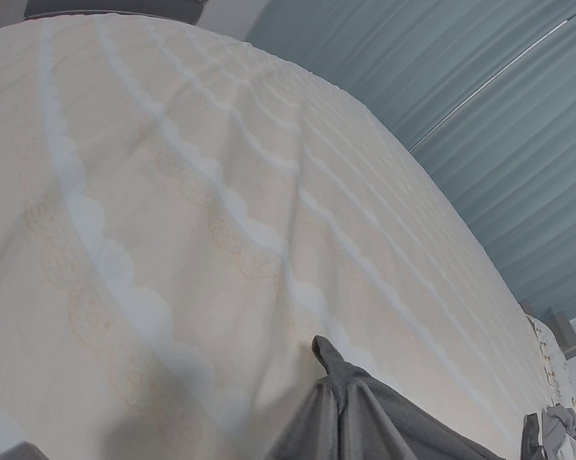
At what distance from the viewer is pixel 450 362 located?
0.539ft

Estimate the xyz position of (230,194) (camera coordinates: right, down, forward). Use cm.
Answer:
(-3.8, -2.4, 15.0)

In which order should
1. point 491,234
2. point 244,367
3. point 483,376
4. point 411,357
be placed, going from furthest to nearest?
point 491,234 > point 483,376 > point 411,357 > point 244,367

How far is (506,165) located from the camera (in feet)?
2.958

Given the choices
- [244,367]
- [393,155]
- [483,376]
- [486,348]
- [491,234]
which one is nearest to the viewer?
[244,367]

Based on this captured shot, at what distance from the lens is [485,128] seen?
36.49 inches

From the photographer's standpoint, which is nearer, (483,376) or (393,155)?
(483,376)

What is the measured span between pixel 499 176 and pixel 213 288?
152.2 cm

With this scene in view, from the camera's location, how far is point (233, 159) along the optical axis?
0.573ft

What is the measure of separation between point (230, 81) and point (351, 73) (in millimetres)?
1403

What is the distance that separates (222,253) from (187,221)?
0.025m

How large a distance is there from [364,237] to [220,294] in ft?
0.502

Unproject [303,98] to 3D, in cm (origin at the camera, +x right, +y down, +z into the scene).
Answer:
(2.1, -25.6, 41.8)

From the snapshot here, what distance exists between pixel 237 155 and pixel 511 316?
3.037 ft

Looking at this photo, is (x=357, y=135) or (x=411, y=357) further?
(x=357, y=135)

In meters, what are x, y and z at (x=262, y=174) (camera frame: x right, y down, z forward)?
(-0.021, -0.044, 0.184)

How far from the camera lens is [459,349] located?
188 millimetres

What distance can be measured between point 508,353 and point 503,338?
37mm

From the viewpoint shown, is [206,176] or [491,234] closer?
[206,176]

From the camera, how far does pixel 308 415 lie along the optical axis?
59 millimetres

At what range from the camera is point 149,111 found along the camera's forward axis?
16.2 cm

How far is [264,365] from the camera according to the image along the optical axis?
0.092 m

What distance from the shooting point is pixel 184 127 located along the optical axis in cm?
17.1
